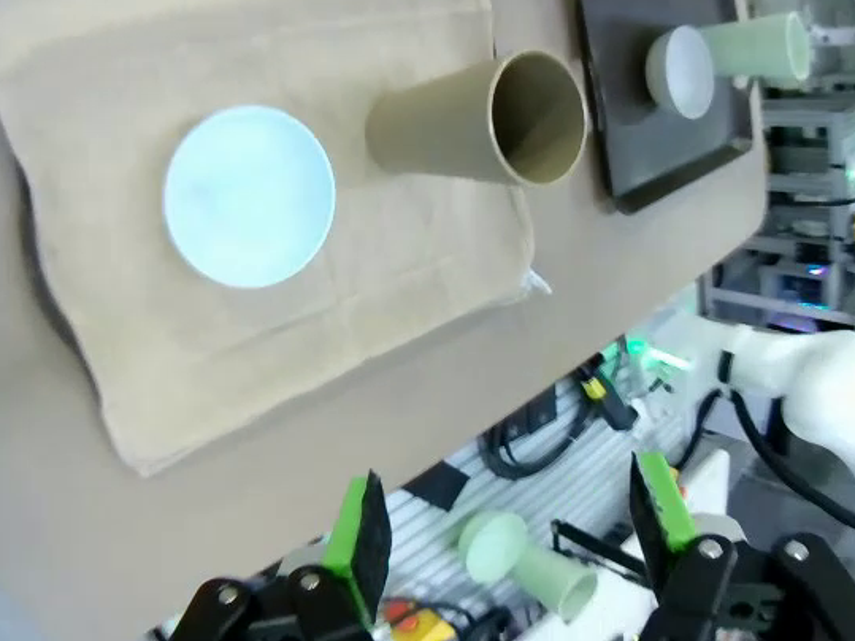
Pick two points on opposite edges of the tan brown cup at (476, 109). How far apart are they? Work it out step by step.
Actual span ≈ 7.1 cm
Edge pixels: (476, 64), (476, 178)
Span in the image = 178 − 64 = 114 px
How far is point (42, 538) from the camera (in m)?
0.300
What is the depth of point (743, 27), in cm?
64.7
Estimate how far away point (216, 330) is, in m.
0.380
